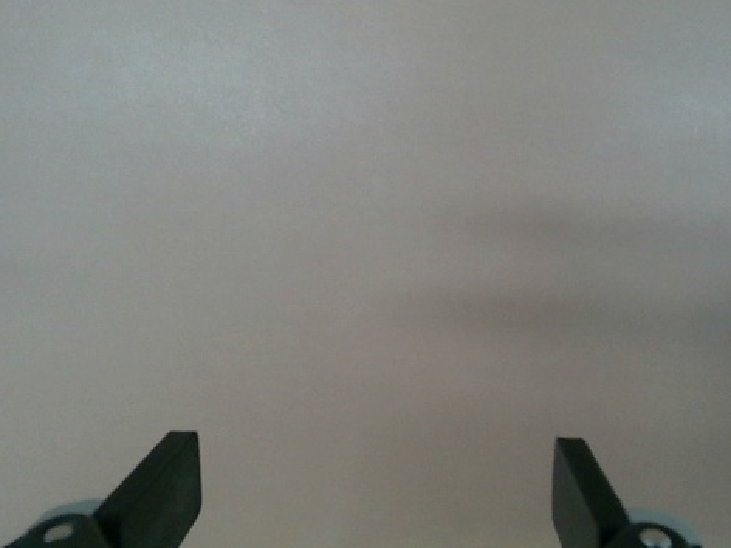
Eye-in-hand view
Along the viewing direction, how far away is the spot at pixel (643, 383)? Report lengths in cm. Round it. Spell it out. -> Sixty-three centimetres
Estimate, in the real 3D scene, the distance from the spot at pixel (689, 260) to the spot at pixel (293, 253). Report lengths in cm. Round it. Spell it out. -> Forty-one centimetres
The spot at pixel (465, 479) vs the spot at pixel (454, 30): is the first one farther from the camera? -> Yep
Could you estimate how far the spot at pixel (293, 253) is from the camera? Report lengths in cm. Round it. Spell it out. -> Sixty-two centimetres
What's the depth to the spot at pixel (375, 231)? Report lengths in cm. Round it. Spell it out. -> Sixty-one centimetres
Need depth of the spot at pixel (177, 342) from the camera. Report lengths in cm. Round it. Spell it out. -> Sixty-five centimetres
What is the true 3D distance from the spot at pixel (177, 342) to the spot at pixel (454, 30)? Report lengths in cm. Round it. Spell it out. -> Forty-two centimetres
